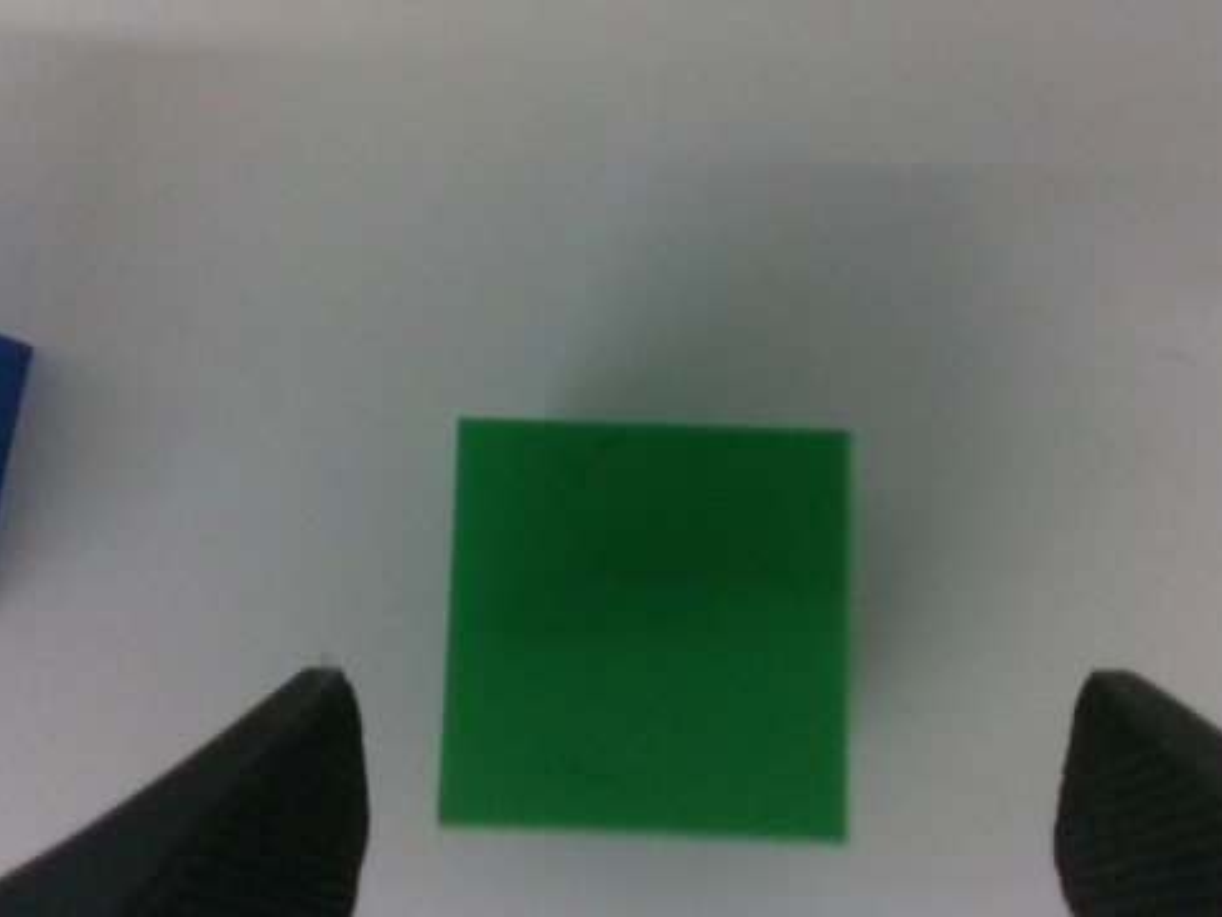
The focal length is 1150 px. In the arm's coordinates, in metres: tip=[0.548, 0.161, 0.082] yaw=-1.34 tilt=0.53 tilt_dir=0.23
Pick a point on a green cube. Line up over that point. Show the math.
Green cube: at (642, 699)
Spot straight below the gripper: (693, 758)
Gap right in the image ~ -0.007 m
Gap up in the image ~ 0.007 m
Image right, in the arm's axes = (cos(yaw), sin(yaw)) = (cos(-1.34), sin(-1.34)) = (0.229, -0.973)
Image up, in the arm's axes = (-sin(yaw), cos(yaw)) = (0.973, 0.229)
Move = gap right * image right + gap up * image up = -0.007 * (0.229, -0.973) + 0.007 * (0.973, 0.229) = (0.005, 0.008) m
New position = tip + move = (0.548, 0.161) + (0.005, 0.008) = (0.553, 0.169) m
Distance to move = sqrt(0.005**2 + 0.008**2) = 0.009 m
Lined up before the move (within 0.02 m)? 0.009 < 0.02, so yes
